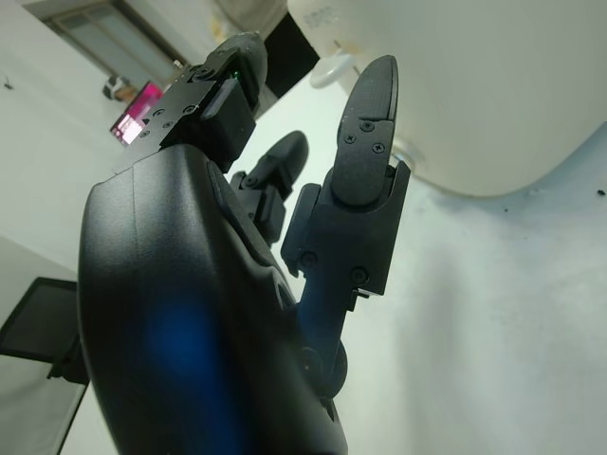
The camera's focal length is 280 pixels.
1. depth check: the surface at <415, 300> vs the surface at <93, 139>, which is farther
Tell me briefly.
The surface at <93, 139> is farther.
2. Which of these two is further from the camera: the surface at <50, 35>, the surface at <45, 204>? Tell me briefly.
The surface at <50, 35>, it's more distant.
3. Which is farther from the spot the photo was taken from, the surface at <377, 417> or the surface at <33, 232>? Tell me briefly.
The surface at <33, 232> is further.
